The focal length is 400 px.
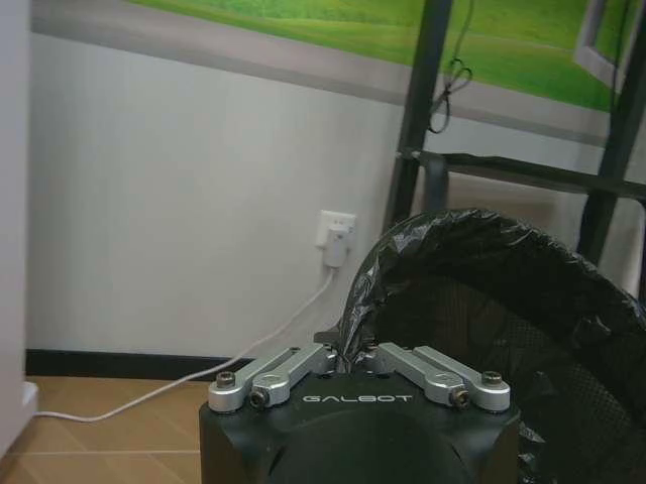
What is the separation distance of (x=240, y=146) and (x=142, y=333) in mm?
469

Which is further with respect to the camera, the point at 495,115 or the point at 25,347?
the point at 495,115

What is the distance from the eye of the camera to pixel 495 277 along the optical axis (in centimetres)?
27.6

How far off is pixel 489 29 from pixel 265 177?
23.97 inches

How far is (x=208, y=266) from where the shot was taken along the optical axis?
2.901 ft

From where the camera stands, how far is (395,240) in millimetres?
220

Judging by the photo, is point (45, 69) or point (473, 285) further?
point (45, 69)

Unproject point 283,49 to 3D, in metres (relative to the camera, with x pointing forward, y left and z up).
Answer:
(0.815, 0.085, 0.411)

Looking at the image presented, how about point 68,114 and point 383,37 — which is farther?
point 383,37

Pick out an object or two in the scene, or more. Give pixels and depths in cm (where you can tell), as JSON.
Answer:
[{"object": "bin", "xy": [505, 322], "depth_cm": 28.6}, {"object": "white cord", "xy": [202, 374]}]

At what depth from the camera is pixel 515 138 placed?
0.968 metres

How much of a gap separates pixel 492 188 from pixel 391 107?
0.329 metres

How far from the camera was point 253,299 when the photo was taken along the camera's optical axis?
36.27 inches

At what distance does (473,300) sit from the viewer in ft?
0.935

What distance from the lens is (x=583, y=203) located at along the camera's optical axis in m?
1.048

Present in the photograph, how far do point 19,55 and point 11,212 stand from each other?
7.89 inches

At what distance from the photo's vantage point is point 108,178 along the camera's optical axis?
0.803 meters

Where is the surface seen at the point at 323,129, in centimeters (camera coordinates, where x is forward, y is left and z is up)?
(86.8, 0.2, 26.1)
